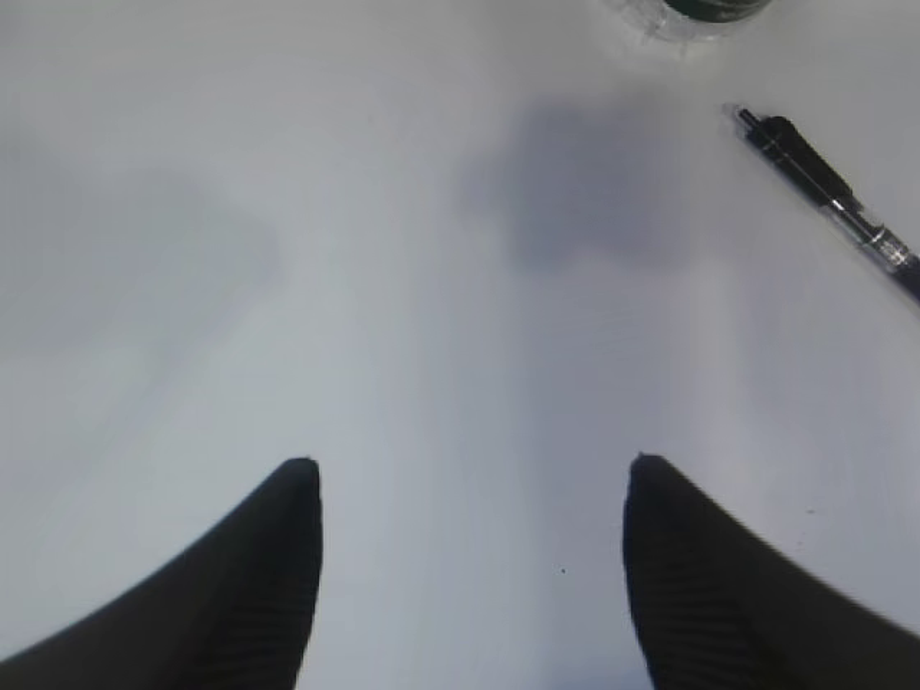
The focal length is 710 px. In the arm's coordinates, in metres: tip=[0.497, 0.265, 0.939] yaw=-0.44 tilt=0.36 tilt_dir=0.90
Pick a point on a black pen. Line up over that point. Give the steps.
Black pen: pixel (774, 137)
Where the gripper would land: (432, 393)
Gap right in the image ≈ 0.137 m
Gap up in the image ≈ 0.104 m
Image right, in the arm's axes = (cos(yaw), sin(yaw)) = (cos(-0.44), sin(-0.44)) = (0.905, -0.426)
Image up, in the arm's axes = (-sin(yaw), cos(yaw)) = (0.426, 0.905)
Move = gap right · image right + gap up · image up = 0.137 · (0.905, -0.426) + 0.104 · (0.426, 0.905) = (0.168, 0.036) m
Goal = tip + move = (0.497, 0.265) + (0.168, 0.036) = (0.665, 0.301) m
Distance to move = √(0.168² + 0.036²) = 0.172 m
Lined up to begin with (within 0.02 m)? 0.172 ≥ 0.02, so no
